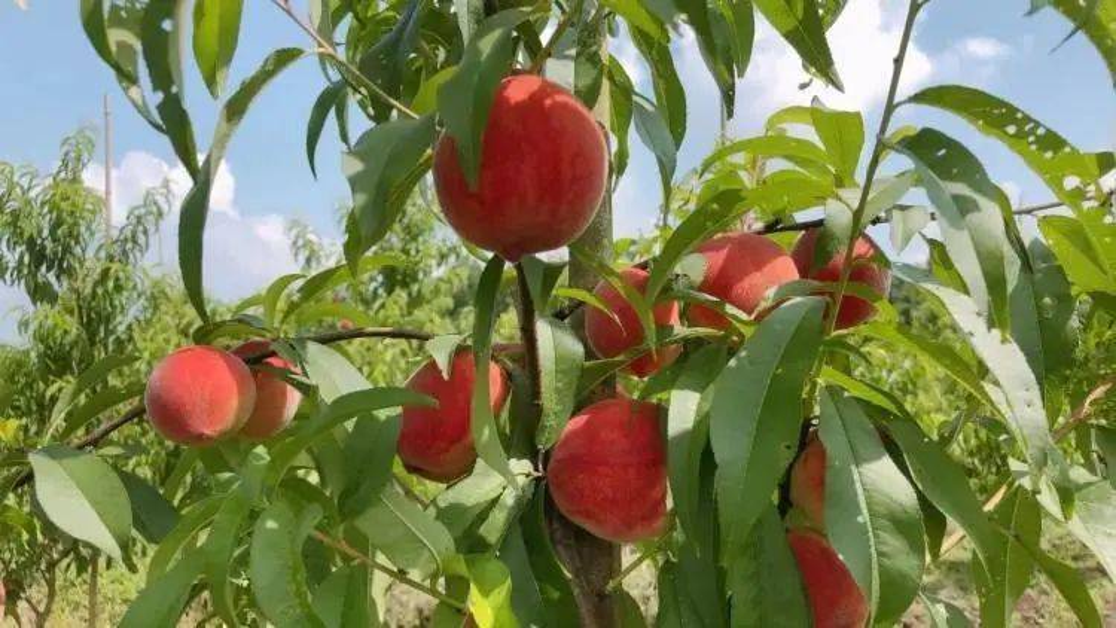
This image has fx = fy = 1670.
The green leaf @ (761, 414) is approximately 3.7 centimetres in width.
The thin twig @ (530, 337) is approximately 0.7 centimetres in width.
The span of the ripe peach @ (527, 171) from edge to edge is 7.3 centimetres.
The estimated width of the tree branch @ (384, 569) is 0.4 centimetres.
